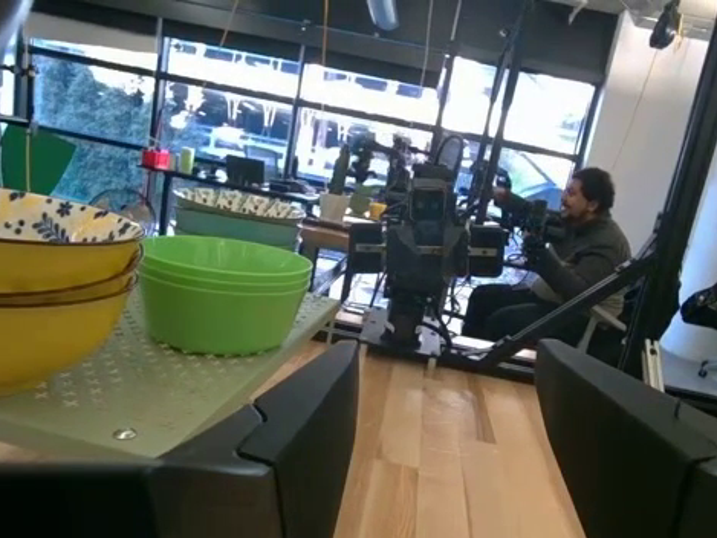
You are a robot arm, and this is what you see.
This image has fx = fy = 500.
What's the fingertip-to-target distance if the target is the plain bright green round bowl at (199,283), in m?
0.224 m, roughly.
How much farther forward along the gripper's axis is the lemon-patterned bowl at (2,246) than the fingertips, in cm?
8.4 cm.
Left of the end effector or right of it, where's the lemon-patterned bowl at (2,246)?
For the lemon-patterned bowl at (2,246), it's left.
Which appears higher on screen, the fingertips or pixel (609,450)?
The fingertips are higher in the photo.
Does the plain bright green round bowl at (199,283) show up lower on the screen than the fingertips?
No.
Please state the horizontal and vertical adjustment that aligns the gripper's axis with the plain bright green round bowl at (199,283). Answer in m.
It's 0.132 m to the left and 0.045 m down in the gripper's frame.
